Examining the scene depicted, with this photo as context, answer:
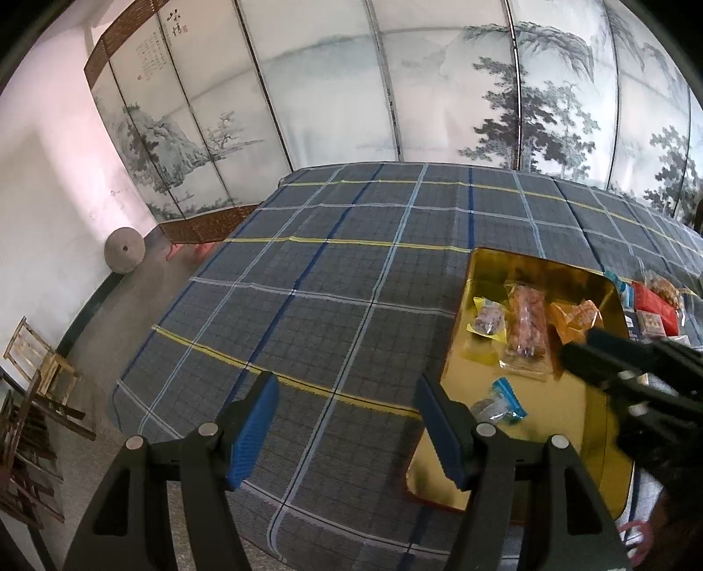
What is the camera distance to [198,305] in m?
0.36

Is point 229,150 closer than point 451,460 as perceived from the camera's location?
No

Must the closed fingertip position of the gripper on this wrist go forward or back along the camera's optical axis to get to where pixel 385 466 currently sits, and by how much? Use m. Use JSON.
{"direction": "forward", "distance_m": 0.048}

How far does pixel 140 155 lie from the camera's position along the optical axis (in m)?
1.21

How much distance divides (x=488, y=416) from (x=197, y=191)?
1.79m

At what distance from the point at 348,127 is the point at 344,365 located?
1035 mm

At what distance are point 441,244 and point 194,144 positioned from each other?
147.4 centimetres

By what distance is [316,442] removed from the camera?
0.668ft

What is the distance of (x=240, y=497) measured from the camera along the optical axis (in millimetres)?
174

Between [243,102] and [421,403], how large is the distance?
4.355 ft

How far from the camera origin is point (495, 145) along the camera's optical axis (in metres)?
0.77

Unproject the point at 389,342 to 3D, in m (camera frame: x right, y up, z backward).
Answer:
(0.042, -0.038, -0.256)

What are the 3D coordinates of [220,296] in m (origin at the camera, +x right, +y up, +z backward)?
(-0.183, 0.011, -0.363)

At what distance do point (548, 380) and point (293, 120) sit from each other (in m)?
1.21

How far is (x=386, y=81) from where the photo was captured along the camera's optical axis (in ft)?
2.43

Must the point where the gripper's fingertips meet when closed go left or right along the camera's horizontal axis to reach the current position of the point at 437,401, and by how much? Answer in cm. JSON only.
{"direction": "right", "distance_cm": 3.4}

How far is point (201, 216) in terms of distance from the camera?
61.01 inches

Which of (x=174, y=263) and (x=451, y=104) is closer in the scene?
(x=451, y=104)

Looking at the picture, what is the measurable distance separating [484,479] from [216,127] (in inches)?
59.32

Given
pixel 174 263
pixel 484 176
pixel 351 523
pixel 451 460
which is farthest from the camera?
pixel 174 263

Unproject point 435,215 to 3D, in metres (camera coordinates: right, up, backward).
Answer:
(0.137, 0.136, -0.387)

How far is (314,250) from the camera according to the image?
0.39 metres

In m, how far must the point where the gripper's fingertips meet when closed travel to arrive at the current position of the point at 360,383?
0.11

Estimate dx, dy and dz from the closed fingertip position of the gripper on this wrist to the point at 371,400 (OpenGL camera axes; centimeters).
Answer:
(2.1, -4.8, -9.0)

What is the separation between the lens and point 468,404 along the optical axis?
19.6cm

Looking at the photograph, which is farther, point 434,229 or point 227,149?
point 227,149

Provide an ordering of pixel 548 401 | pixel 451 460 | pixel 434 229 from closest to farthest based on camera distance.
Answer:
pixel 451 460 → pixel 548 401 → pixel 434 229
